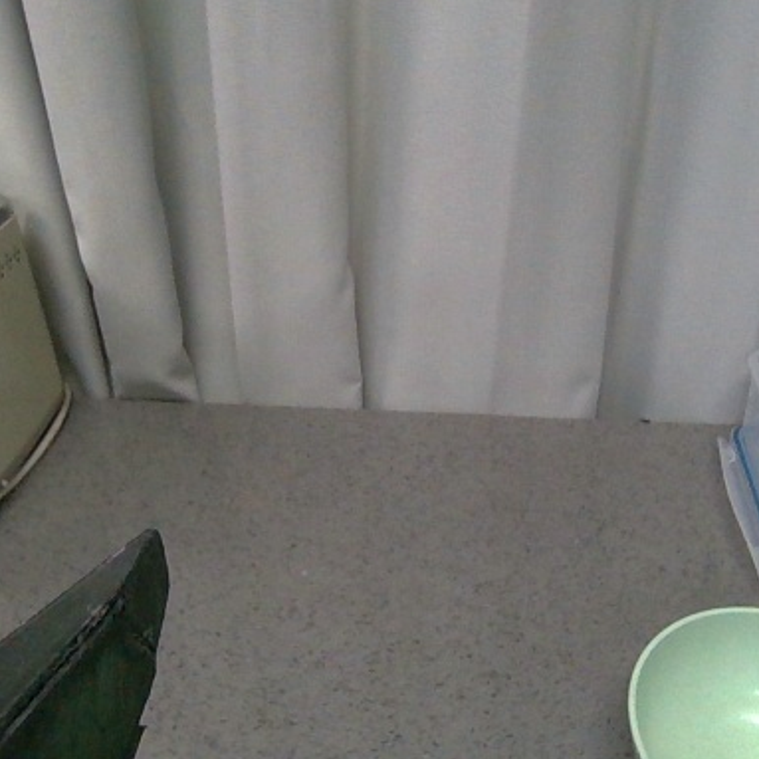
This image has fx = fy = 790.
the green bowl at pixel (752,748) horizontal offset from tool tip ... 158 mm right
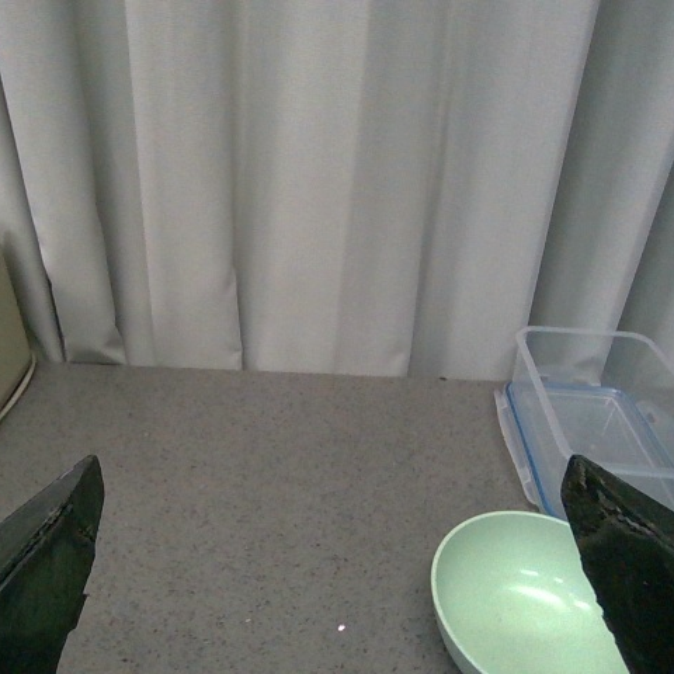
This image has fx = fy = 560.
the green bowl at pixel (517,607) horizontal offset from tool tip ... 159 mm right
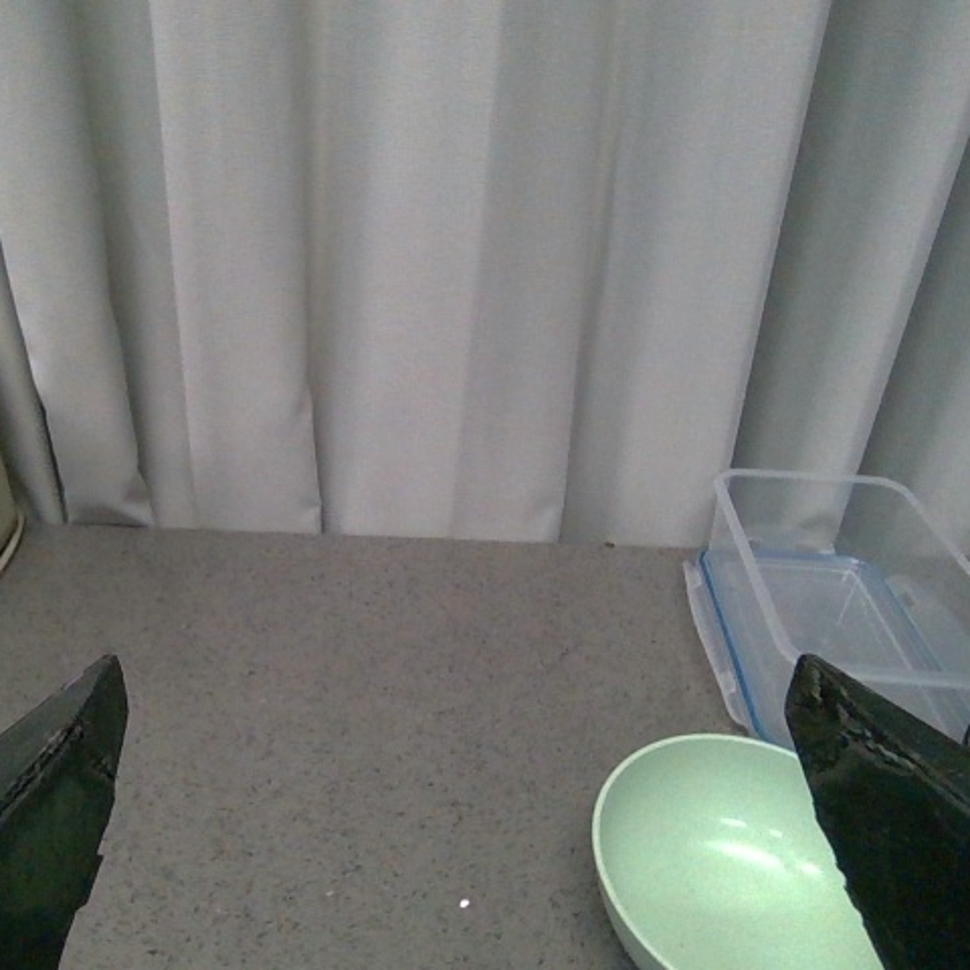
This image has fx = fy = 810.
the green bowl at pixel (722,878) horizontal offset from tool tip ... 159 mm right
